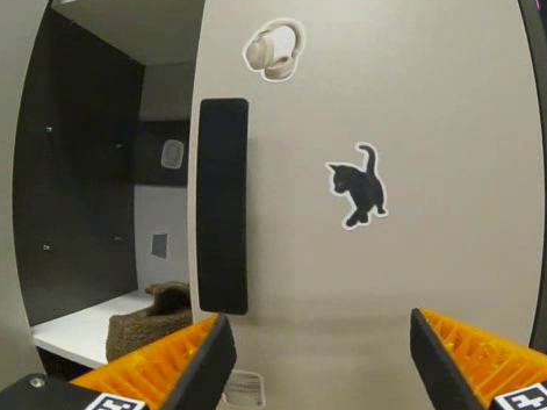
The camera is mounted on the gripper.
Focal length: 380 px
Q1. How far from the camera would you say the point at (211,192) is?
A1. Roughly 21.9 cm

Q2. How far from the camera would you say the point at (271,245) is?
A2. Roughly 24.7 cm

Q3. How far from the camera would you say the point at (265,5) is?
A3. Roughly 24.2 cm

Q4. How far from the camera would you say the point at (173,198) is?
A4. Roughly 62.6 cm

